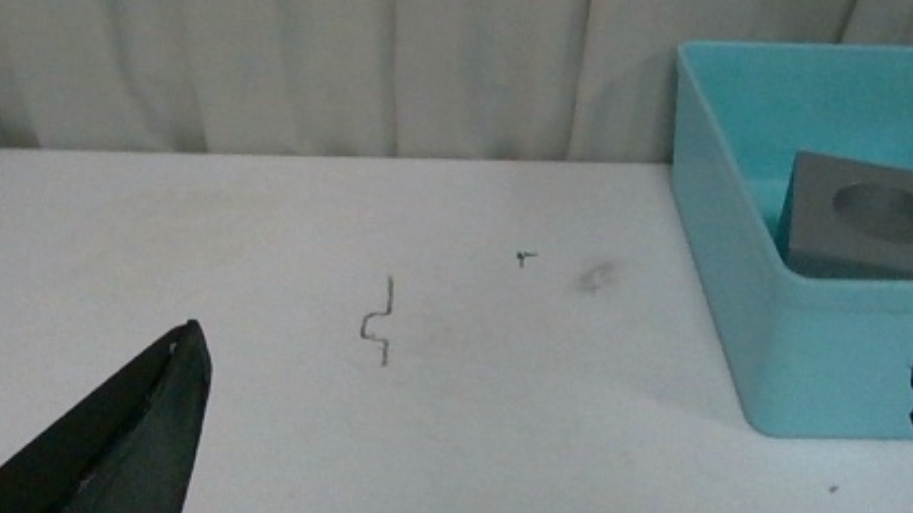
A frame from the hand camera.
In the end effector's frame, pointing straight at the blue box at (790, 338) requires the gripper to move down.
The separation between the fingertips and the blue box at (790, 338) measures 31 cm.
